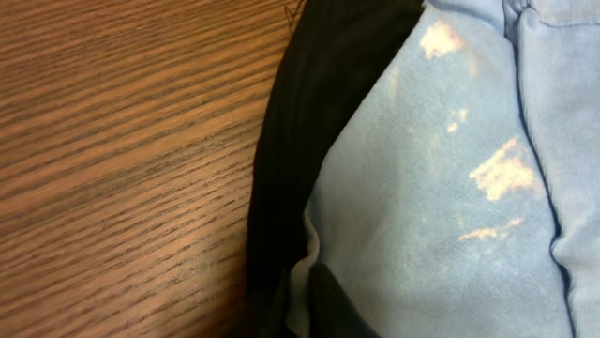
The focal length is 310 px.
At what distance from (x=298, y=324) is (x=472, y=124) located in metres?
0.088

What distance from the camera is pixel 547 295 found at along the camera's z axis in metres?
0.098

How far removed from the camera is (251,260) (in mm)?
105

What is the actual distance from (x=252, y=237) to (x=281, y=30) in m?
0.082

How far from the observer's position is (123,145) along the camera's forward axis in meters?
0.107

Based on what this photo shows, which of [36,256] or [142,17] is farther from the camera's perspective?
[142,17]

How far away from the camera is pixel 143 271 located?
0.328ft

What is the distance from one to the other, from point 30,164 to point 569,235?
0.601 feet

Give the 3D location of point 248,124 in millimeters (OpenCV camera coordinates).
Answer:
(-18, -16, 114)

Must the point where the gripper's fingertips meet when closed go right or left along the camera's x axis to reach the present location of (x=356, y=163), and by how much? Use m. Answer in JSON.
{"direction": "right", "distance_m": 0.021}

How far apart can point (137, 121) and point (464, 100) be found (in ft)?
0.382

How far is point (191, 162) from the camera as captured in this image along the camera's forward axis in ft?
0.356

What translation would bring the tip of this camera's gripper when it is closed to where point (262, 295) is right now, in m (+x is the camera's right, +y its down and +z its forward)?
(-0.008, -0.006, -0.025)

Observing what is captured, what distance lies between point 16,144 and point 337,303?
0.385 feet

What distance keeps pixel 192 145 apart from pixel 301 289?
6.2 cm

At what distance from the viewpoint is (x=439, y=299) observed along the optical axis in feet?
0.316

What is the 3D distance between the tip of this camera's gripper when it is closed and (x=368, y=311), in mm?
25

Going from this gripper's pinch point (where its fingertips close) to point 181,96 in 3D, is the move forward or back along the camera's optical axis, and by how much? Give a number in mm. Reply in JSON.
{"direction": "forward", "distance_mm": 18}

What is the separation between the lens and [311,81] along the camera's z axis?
112 mm

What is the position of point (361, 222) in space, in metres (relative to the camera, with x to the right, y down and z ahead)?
(0.021, 0.018, 0.101)

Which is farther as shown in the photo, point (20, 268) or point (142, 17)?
point (142, 17)

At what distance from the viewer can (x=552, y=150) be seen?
0.348 feet

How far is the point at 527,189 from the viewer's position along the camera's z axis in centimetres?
10.3

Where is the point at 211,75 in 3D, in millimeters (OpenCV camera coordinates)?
(-33, -35, 116)
